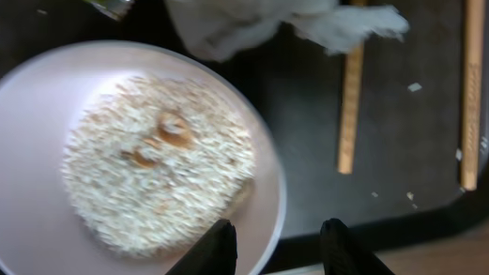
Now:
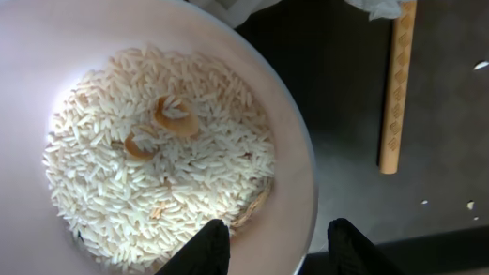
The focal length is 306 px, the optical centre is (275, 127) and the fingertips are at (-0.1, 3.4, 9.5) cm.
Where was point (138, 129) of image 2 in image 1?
[143, 143]
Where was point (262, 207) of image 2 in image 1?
[245, 202]
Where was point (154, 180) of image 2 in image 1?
[157, 183]
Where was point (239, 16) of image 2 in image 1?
[224, 53]
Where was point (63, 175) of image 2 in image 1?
[80, 181]
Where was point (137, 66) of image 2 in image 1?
[141, 91]
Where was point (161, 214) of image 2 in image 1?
[164, 210]
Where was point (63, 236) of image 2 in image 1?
[81, 230]
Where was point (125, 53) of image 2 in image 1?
[129, 81]
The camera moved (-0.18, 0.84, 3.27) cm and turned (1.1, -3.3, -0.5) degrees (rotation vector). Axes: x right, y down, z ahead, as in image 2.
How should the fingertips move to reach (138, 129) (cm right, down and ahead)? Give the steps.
Match in image 1: (143, 143)
Lens distortion: small
Without the rotation = (143, 143) rotated by (-1.1, 3.3, 0.5) degrees = (163, 147)
Shift in x = 163 − 138 = 25 px
Pixels from centre = 163 − 275 = -112 px
Depth = (focal length × move right − pixels from centre × move ahead) / shift = (306 × (-0.18) − (-112) × 3.27) / 25 = (-55.08 − (-366.24)) / 25 = 311.16 / 25 = 12.4 cm
Right of the camera = (x − centre x) × depth / focal length = (138 − 275) × 12.4 / 306 = -5.6 cm
Down from the camera = (y − centre y) × depth / focal length = (129 − 127) × 12.4 / 306 = 0.1 cm
Offset = (right, down, depth) − fingertips = (-5.6, 0.1, 12.4) − (-0.1, 3.4, 9.5) = (-5.5, -3.3, 2.9) cm
Is that point where the fingertips would close? no
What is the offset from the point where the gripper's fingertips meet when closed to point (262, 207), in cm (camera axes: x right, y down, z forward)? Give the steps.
Match in image 1: (245, 202)
Lens distortion: small
Without the rotation = (245, 202) rotated by (-1.1, 3.3, 0.5) degrees = (262, 208)
Shift in y = 208 − 207 = 1 px, too small to triangulate
Estimated depth ≈ 12.6 cm
Right of the camera = (x − centre x) × depth / focal length = (262 − 275) × 12.6 / 306 = -0.5 cm
Down from the camera = (y − centre y) × depth / focal length = (207 − 127) × 12.6 / 306 = 3.3 cm
Offset = (right, down, depth) − fingertips = (-0.5, 3.3, 12.6) − (-0.1, 3.4, 9.5) = (-0.4, -0.1, 3.1) cm
Is that point where the fingertips would close? no
